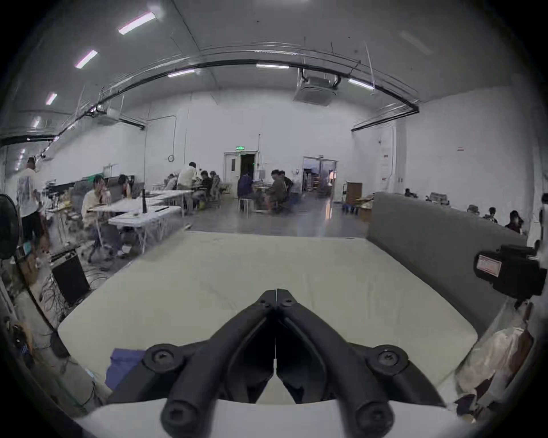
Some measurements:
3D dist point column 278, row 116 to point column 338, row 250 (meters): 7.00
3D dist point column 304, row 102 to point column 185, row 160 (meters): 5.67
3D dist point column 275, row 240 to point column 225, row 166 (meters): 6.32
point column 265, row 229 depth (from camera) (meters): 3.25
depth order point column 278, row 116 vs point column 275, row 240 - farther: point column 278, row 116
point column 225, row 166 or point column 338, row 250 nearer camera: point column 338, row 250
